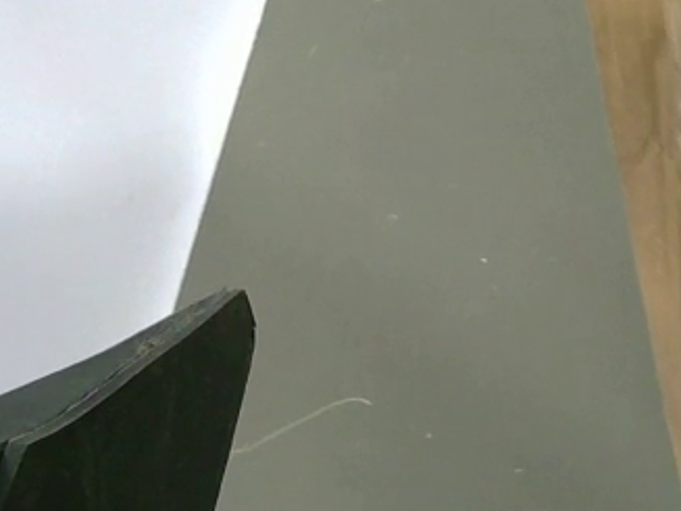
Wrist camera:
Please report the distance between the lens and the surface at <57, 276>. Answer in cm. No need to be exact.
about 72 cm
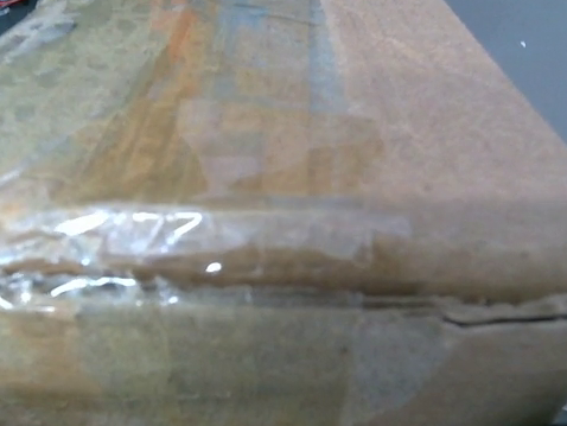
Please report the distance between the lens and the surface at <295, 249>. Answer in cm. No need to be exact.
about 5 cm
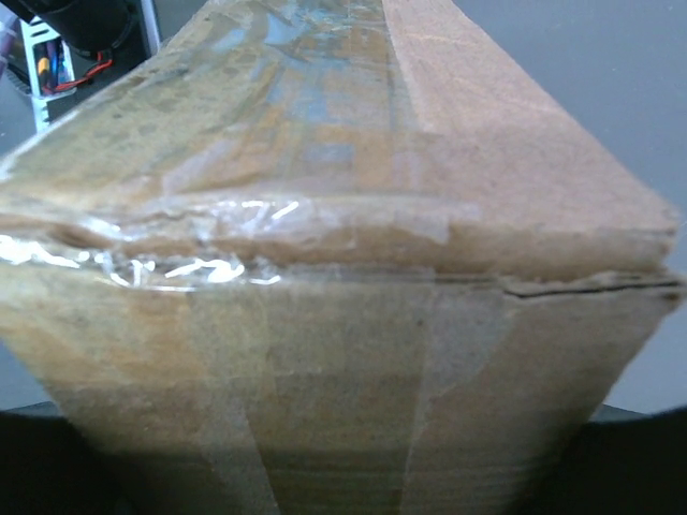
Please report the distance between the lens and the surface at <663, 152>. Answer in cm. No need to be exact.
about 33 cm
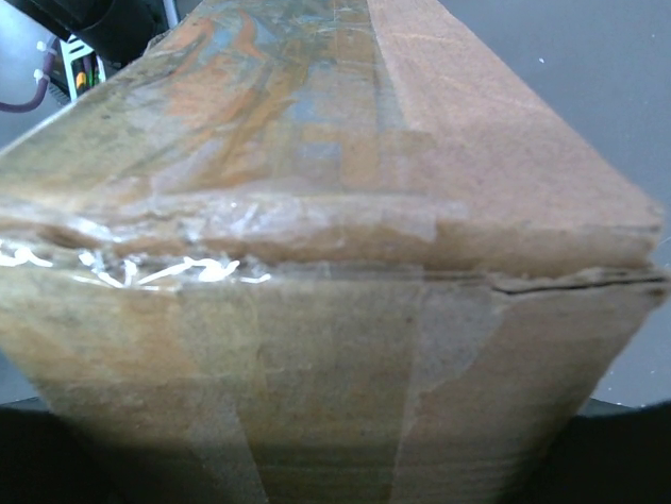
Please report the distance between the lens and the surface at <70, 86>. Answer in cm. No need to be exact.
about 41 cm
